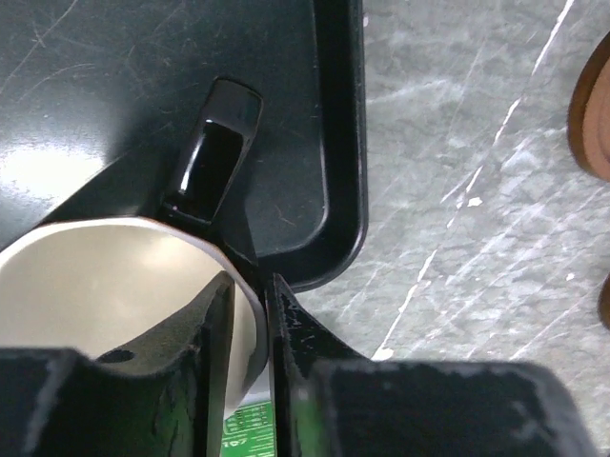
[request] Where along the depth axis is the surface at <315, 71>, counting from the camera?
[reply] I'd estimate 203 mm.
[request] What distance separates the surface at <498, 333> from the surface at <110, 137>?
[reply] About 301 mm apart.
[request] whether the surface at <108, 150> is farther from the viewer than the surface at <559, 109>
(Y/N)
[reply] N
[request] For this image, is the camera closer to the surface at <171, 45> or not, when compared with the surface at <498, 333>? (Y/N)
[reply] Y
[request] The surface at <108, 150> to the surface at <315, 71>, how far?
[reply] Straight line: 110 mm.
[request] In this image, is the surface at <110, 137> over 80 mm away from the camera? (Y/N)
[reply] Y
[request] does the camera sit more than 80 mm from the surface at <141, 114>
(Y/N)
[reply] Y
